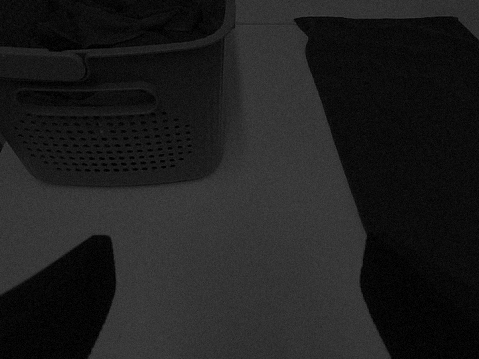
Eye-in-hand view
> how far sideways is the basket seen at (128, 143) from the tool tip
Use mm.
From here, 108 mm left.
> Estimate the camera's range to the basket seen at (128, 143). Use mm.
The basket seen at (128, 143) sits about 379 mm away.
